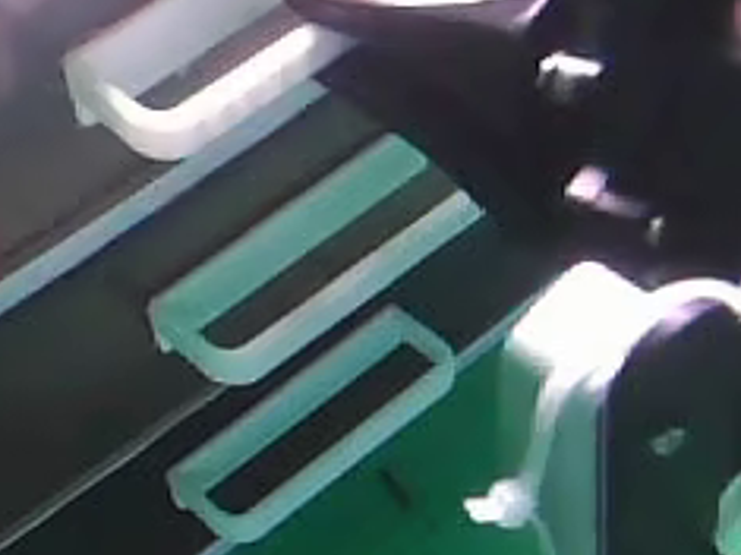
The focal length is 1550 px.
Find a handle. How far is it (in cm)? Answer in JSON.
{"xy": [193, 484], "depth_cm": 51.0}
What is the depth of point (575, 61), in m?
0.32
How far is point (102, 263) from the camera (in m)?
0.41
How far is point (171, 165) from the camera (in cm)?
40.1
